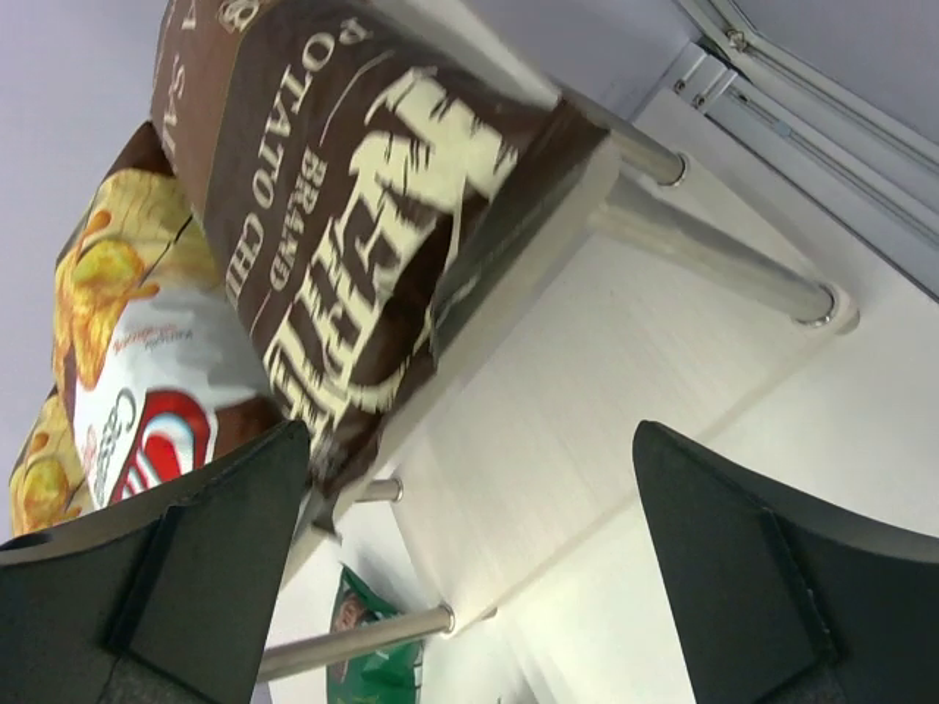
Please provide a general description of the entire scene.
The photo shows several snack bags resting on a rack with cylindrical rods fixed to a pale side panel, viewed at a tilted angle. A green item is partly visible lower down, and a metallic, rail-like structure appears at the upper right. Two dark gripper fingers extend into the view from the bottom of the frame.
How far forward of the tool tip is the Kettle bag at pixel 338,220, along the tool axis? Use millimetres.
About 67 mm
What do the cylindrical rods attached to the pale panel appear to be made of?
Shiny metal
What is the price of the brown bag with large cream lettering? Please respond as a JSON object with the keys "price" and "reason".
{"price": null, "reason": "The photo shows no price for the bag, so it cannot be determined."}
